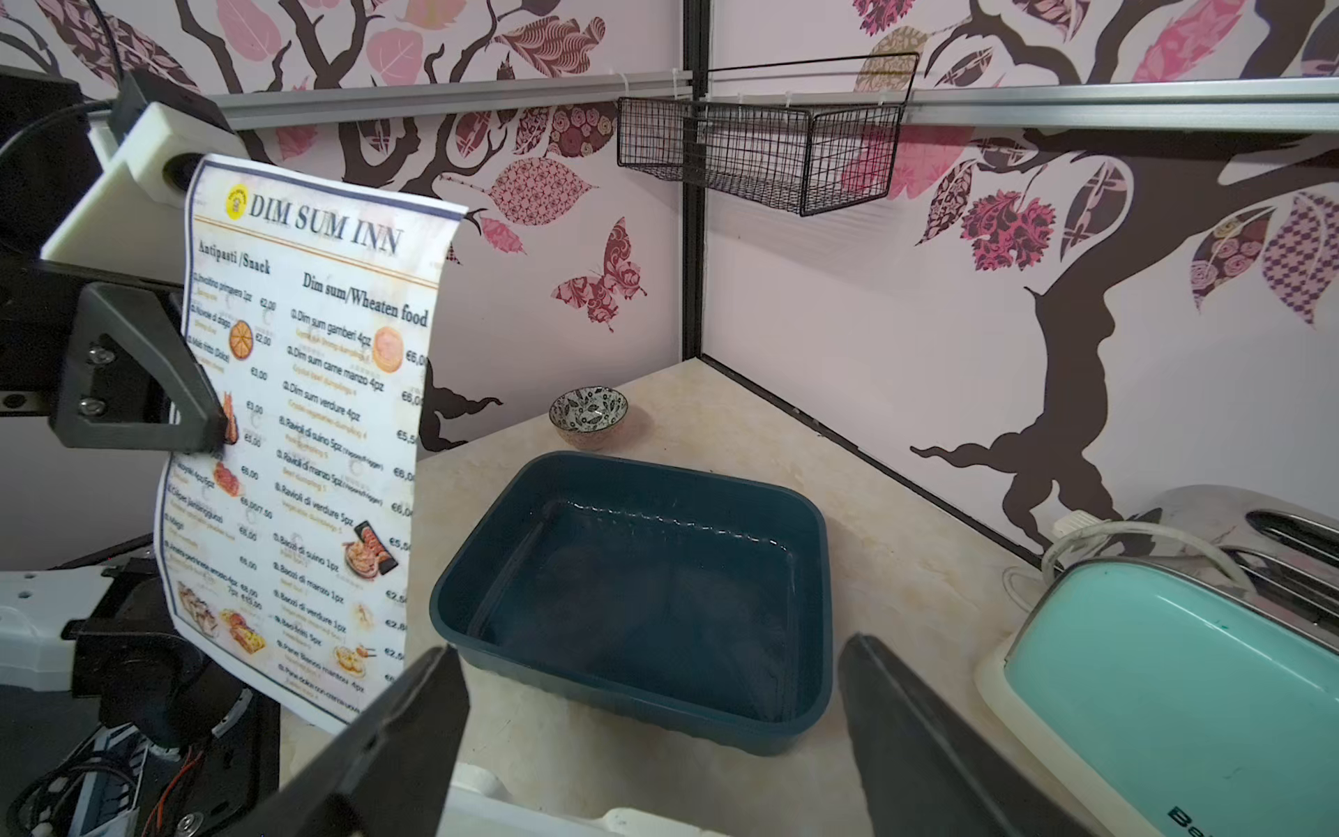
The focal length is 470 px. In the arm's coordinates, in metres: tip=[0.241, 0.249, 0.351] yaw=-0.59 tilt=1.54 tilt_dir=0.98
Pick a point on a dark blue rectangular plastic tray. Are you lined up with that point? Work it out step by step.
Dark blue rectangular plastic tray: pixel (634, 582)
Going straight down, the gripper lands: below the image
Gap right in the image: about -0.025 m
Gap up in the image: about 0.302 m
Image right, in the arm's axes = (cos(yaw), sin(yaw)) = (cos(-0.59), sin(-0.59)) = (0.831, -0.556)
Image up, in the arm's axes = (-sin(yaw), cos(yaw)) = (0.556, 0.831)
Move = gap right * image right + gap up * image up = -0.025 * (0.831, -0.556) + 0.302 * (0.556, 0.831) = (0.147, 0.265) m
Goal = tip + move = (0.241, 0.249) + (0.147, 0.265) = (0.388, 0.514) m
Distance to move = sqrt(0.147^2 + 0.265^2) = 0.303 m
Lined up (within 0.02 m)? 0.303 >= 0.02, so no
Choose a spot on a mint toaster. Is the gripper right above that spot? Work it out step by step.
Mint toaster: pixel (1164, 678)
Going straight down, the gripper lands: below the image
Gap right in the image: about 0.313 m
Gap up in the image: about 0.119 m
Image right, in the arm's axes = (cos(yaw), sin(yaw)) = (cos(-0.59), sin(-0.59)) = (0.831, -0.556)
Image up, in the arm's axes = (-sin(yaw), cos(yaw)) = (0.556, 0.831)
Move = gap right * image right + gap up * image up = 0.313 * (0.831, -0.556) + 0.119 * (0.556, 0.831) = (0.326, -0.075) m
Goal = tip + move = (0.241, 0.249) + (0.326, -0.075) = (0.567, 0.174) m
Distance to move = sqrt(0.326^2 + (-0.075)^2) = 0.335 m
Lined up (within 0.02 m)? 0.335 >= 0.02, so no
